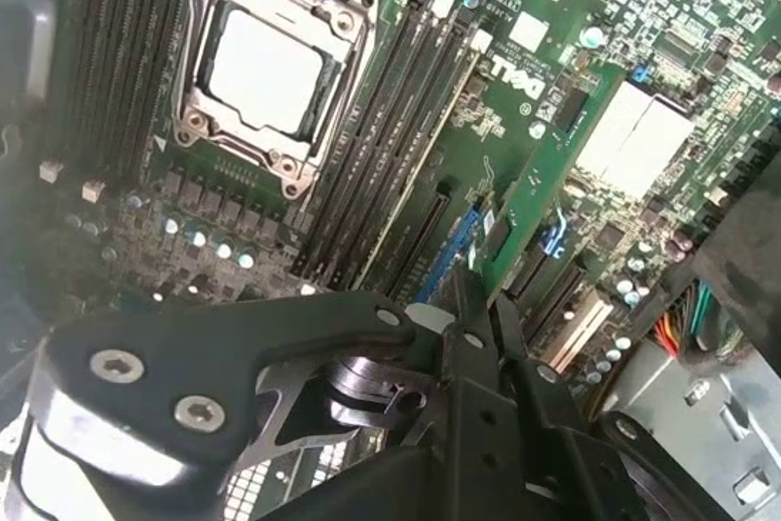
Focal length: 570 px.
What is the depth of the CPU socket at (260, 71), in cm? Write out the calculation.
Actual span ≈ 7.0 cm
Opposite edges: (198, 49), (350, 103)
Span in the image = sqrt((350 - 198)^2 + (103 - 49)^2) = 161 px
Depth = focal length * actual span / span in the image = 570 * 7.0 / 161 = 24.8 cm
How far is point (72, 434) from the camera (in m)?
0.07
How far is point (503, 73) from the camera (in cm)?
25.3
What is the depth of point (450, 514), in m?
0.07
